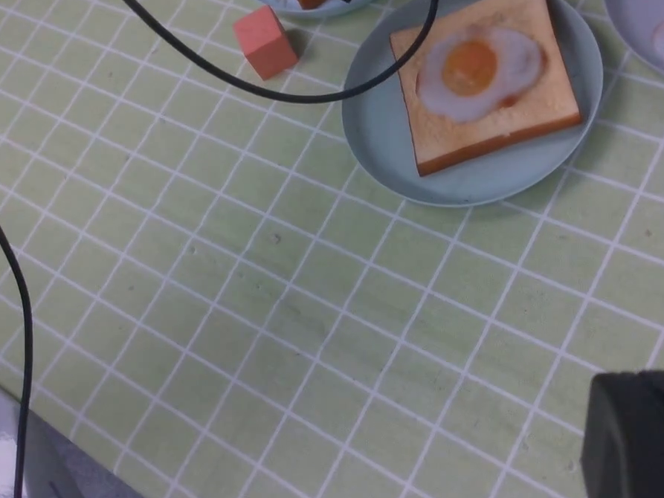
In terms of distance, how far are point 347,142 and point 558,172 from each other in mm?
161

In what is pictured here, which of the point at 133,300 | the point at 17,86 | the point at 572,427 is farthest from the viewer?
the point at 17,86

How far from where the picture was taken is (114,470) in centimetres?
49.5

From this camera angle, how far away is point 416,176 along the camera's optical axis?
493 millimetres

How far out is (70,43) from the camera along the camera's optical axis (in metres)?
0.672

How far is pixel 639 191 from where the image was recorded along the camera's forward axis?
1.429 ft

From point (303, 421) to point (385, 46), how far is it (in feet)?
0.963

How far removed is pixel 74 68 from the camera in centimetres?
65.7

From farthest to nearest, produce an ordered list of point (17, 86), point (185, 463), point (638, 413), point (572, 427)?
point (17, 86) → point (185, 463) → point (572, 427) → point (638, 413)

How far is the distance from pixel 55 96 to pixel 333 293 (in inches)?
14.02

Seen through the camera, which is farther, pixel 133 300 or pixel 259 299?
pixel 133 300

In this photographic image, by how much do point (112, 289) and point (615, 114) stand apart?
0.403 meters

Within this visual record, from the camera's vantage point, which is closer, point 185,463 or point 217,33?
point 185,463

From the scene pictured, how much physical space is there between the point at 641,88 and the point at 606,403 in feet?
1.395

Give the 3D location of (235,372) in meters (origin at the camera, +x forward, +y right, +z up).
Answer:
(0.490, -0.070, -0.090)

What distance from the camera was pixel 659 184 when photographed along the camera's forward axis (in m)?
0.433

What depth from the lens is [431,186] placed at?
0.485 metres

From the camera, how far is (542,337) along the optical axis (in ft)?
1.392

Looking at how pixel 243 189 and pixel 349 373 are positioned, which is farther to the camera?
pixel 243 189

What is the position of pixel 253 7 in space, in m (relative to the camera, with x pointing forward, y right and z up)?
(0.608, -0.069, 0.214)

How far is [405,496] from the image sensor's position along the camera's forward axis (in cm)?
41.8

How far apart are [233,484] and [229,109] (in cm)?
30.2

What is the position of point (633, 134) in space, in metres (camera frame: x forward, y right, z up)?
(0.451, 0.204, 0.078)
